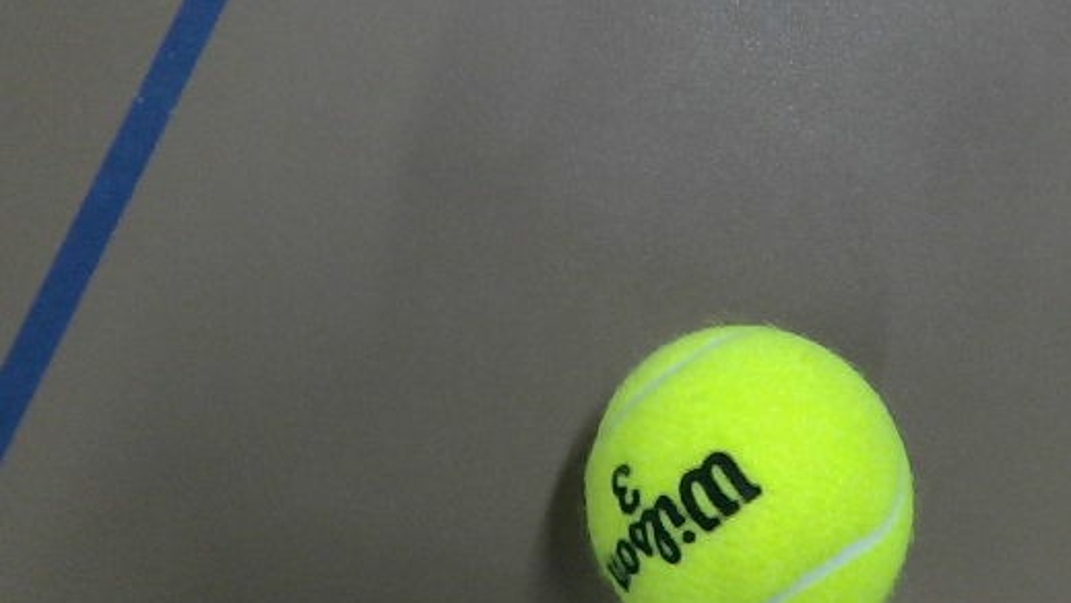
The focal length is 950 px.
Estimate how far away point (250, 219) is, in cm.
23.7
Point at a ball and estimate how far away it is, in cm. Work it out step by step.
Pixel: (750, 484)
Edge pixels: (595, 445), (906, 549)
Apparent size = sqrt((906 - 595)^2 + (549 - 445)^2) = 328 px
Actual size: about 6.4 cm
Distance from the camera = focal length * actual size / apparent size = 950 * 6.4 / 328 = 18.5 cm
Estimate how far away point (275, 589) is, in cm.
22.6
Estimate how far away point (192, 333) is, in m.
0.23
